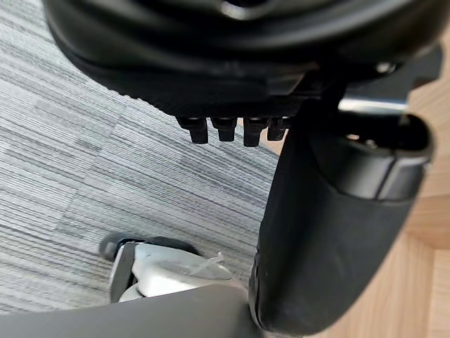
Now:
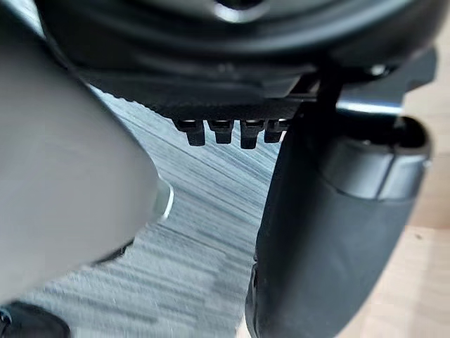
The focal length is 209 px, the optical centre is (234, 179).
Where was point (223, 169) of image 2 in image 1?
[251, 212]
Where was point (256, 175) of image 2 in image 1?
hidden
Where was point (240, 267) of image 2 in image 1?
hidden
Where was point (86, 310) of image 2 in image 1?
out of view
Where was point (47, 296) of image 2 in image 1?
out of view
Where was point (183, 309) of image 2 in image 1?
out of view
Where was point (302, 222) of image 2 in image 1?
on the gripper
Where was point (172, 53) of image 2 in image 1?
on the gripper
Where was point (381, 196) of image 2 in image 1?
on the gripper
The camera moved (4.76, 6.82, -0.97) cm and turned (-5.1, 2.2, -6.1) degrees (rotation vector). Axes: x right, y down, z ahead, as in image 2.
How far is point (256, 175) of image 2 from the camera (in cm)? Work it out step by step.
Match in image 1: hidden, so can't triangulate
Depth by eye ≈ 60.4 cm
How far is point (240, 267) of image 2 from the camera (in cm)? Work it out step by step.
Match in image 1: hidden, so can't triangulate
Depth by eye ≈ 56.7 cm
